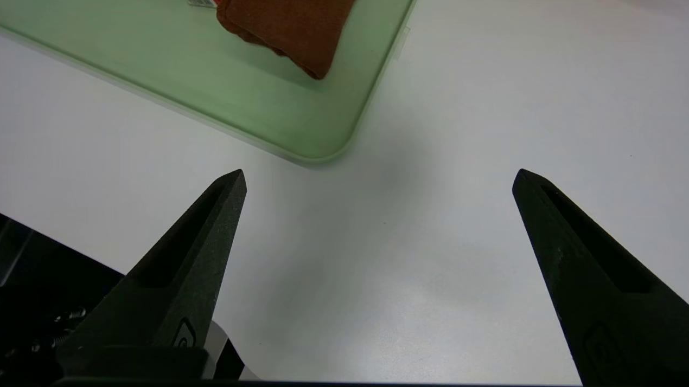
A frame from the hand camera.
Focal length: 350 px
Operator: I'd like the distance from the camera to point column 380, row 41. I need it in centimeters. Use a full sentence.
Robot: In this image, the depth of point column 380, row 41 is roughly 29.4 centimeters.
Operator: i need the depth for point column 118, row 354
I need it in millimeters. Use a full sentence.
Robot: In this image, the depth of point column 118, row 354 is roughly 57 millimeters.
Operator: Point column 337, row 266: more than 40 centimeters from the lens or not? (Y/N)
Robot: N
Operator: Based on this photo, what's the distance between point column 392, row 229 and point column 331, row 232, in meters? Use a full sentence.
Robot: The actual distance between point column 392, row 229 and point column 331, row 232 is close to 0.048 meters.
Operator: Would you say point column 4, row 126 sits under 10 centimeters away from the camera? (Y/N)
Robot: N
